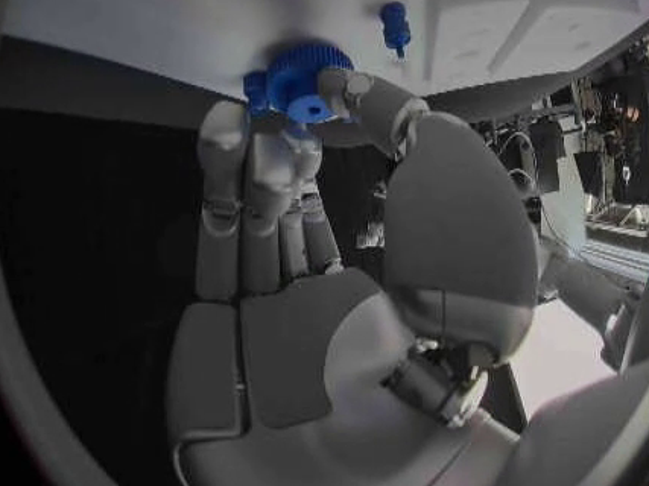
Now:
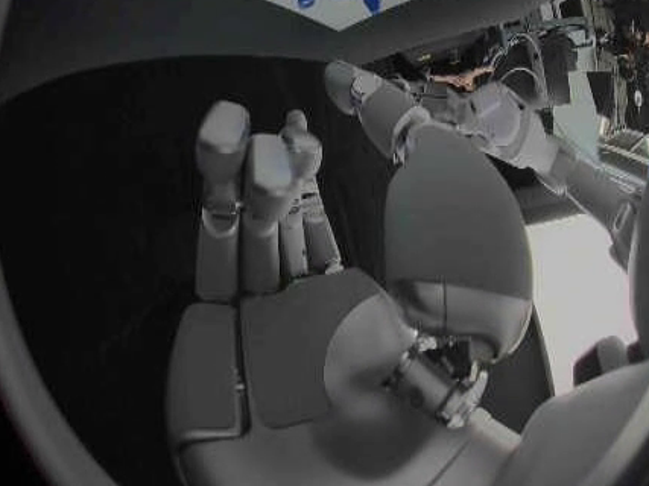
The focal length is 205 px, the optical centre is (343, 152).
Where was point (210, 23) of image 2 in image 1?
[164, 104]
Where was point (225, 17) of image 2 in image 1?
[179, 102]
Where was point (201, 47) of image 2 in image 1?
[161, 121]
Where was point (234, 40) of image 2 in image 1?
[197, 120]
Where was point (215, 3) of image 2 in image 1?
[163, 89]
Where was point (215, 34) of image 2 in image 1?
[173, 113]
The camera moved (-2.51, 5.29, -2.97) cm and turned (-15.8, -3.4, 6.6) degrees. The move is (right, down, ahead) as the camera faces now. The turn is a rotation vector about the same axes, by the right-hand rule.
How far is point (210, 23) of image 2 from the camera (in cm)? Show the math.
In image 1: (164, 104)
Lens distortion: too large to triangulate
Depth ≈ 17.5 cm
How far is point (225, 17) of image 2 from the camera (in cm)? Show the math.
In image 1: (179, 102)
Lens distortion: too large to triangulate
Depth ≈ 17.9 cm
